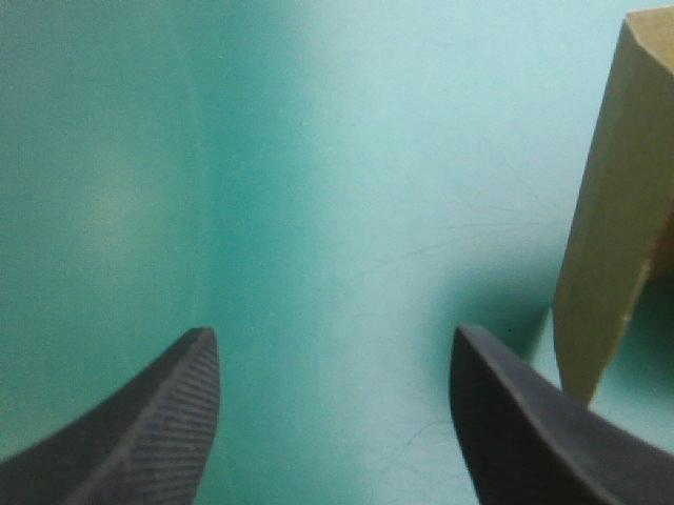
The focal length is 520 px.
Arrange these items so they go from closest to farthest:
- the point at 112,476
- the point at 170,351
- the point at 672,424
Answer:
1. the point at 112,476
2. the point at 170,351
3. the point at 672,424

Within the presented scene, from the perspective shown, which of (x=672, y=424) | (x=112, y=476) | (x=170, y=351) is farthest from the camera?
(x=672, y=424)

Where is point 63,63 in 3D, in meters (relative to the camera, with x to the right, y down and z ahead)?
(-0.207, -0.126, 0.404)

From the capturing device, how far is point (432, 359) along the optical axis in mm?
312

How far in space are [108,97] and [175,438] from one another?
35.6 centimetres

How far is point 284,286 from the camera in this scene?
1.077ft

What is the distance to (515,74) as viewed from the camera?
0.420 m

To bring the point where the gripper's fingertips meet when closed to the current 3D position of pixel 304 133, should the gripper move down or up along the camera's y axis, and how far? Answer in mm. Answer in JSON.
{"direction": "up", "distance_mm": 101}

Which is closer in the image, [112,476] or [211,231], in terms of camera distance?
[112,476]

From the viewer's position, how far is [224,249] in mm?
338

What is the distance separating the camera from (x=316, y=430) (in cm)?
29.0

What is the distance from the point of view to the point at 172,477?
90 mm

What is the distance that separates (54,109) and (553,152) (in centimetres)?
36.7

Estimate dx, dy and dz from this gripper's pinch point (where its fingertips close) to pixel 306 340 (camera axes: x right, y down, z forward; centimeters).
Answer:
(-1.7, 3.7, 19.3)

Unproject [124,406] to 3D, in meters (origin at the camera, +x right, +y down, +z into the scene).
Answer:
(-0.033, 0.029, 0.083)

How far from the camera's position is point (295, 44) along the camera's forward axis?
42.5cm

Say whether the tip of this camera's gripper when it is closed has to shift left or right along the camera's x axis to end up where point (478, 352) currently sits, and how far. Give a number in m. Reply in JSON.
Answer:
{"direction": "right", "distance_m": 0.026}

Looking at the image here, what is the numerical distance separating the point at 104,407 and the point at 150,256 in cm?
26.3

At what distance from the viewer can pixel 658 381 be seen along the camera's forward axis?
312 millimetres

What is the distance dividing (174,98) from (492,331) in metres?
0.280

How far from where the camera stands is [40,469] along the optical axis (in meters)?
0.066

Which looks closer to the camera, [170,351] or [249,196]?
[170,351]

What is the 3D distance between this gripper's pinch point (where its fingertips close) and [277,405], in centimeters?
19.2

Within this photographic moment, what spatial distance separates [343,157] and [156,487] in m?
0.309

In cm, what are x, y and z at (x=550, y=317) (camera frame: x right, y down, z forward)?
(13.6, 5.7, 32.7)
